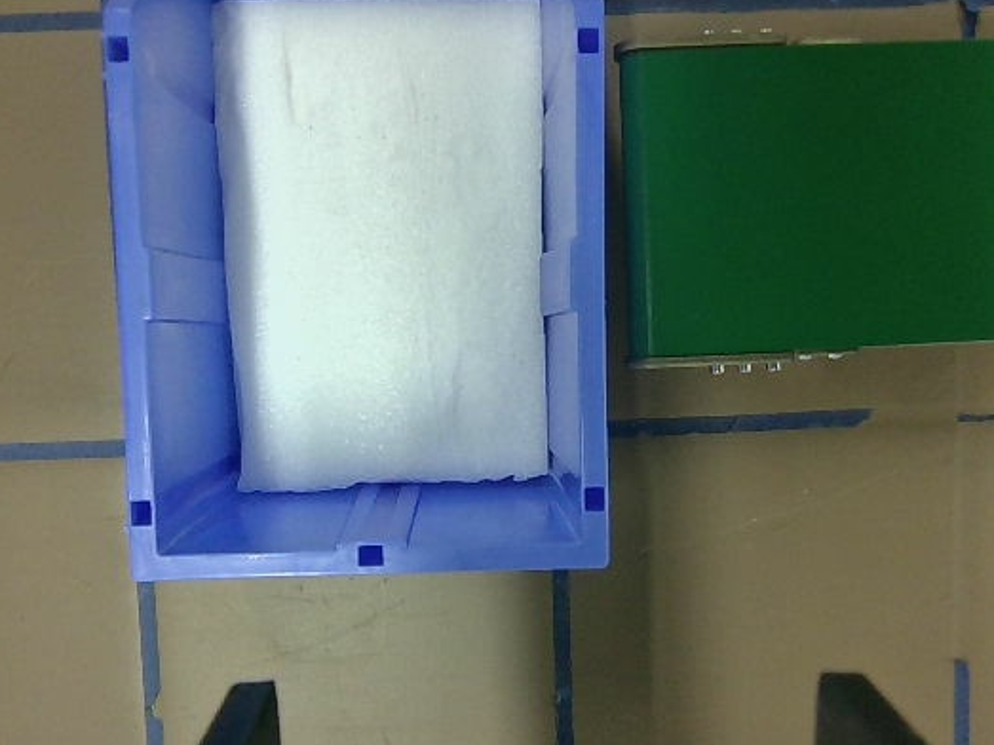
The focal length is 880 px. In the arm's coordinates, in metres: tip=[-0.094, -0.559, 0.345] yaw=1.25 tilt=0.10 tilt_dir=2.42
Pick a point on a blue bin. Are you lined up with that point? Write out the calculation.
Blue bin: pixel (194, 529)
Spot straight below the gripper: (479, 478)
Error right in the image ≈ -0.133 m
Error up in the image ≈ -0.011 m
Image right, in the arm's axes = (cos(yaw), sin(yaw)) = (cos(1.25), sin(1.25)) = (0.315, 0.949)
Image up, in the arm's axes = (-sin(yaw), cos(yaw)) = (-0.949, 0.315)
Move = error right × image right + error up × image up = -0.133 × (0.315, 0.949) + (-0.011) × (-0.949, 0.315) = (-0.031, -0.130) m
Target = tip + move = (-0.094, -0.559) + (-0.031, -0.130) = (-0.125, -0.689) m
Length of the move = √((-0.031)² + (-0.130)²) = 0.134 m
Lined up (within 0.02 m)? 0.134 ≥ 0.02, so no
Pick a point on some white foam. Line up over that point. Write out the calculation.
White foam: pixel (381, 120)
Spot straight below the gripper: (479, 478)
Error right in the image ≈ -0.048 m
Error up in the image ≈ 0.192 m
Image right, in the arm's axes = (cos(yaw), sin(yaw)) = (cos(1.25), sin(1.25)) = (0.315, 0.949)
Image up, in the arm's axes = (-sin(yaw), cos(yaw)) = (-0.949, 0.315)
Move = error right × image right + error up × image up = -0.048 × (0.315, 0.949) + 0.192 × (-0.949, 0.315) = (-0.197, 0.015) m
Target = tip + move = (-0.094, -0.559) + (-0.197, 0.015) = (-0.291, -0.544) m
Length of the move = √((-0.197)² + 0.015²) = 0.198 m
Lined up already (within 0.02 m)? 0.198 ≥ 0.02, so no
